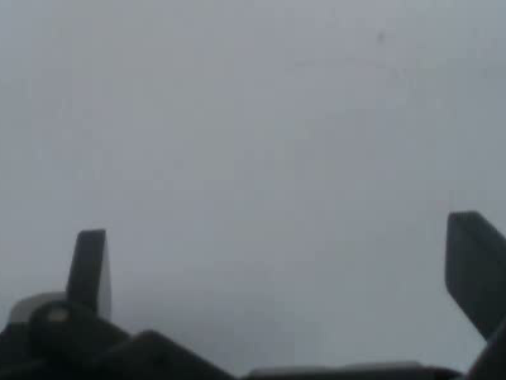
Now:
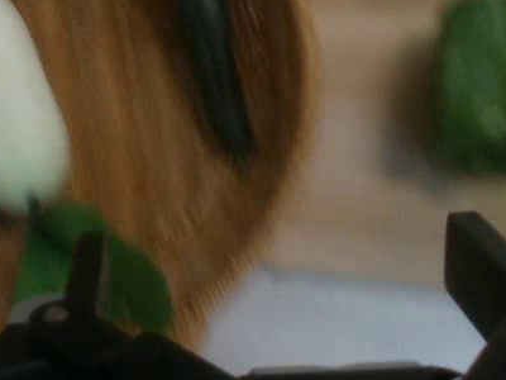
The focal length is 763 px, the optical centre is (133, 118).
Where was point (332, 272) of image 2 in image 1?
out of view
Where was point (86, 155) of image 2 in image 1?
out of view
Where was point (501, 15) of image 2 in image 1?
out of view
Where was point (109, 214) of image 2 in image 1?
out of view
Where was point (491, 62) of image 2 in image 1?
out of view
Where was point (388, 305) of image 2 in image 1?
out of view
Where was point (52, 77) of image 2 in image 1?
out of view
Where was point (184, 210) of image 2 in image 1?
out of view
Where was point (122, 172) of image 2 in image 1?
out of view
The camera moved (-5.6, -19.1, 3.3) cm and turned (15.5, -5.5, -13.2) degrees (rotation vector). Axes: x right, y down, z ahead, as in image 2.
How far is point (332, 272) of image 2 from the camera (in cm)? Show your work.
Match in image 1: out of view, so can't triangulate
Estimated depth ≈ 40.4 cm
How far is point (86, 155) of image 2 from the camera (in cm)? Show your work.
Match in image 1: out of view, so can't triangulate
Estimated depth ≈ 44.4 cm
